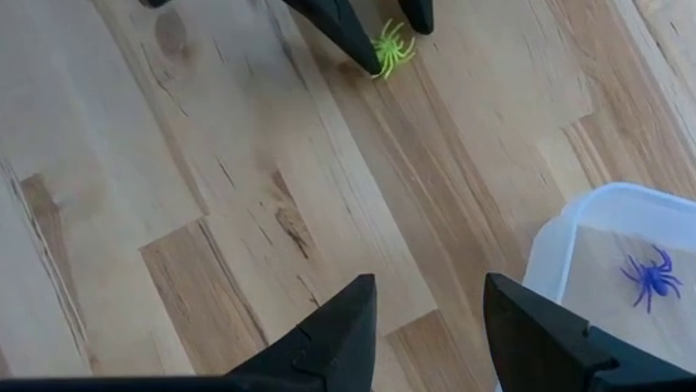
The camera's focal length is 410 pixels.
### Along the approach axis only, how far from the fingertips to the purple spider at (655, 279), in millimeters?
~97 mm.

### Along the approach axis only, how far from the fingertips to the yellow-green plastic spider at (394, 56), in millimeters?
~149 mm.

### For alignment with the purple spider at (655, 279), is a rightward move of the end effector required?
Yes.

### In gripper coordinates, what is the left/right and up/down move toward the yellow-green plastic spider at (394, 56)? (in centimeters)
Left: 1.3 cm; up: 6.1 cm.

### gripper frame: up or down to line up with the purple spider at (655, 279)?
Down.

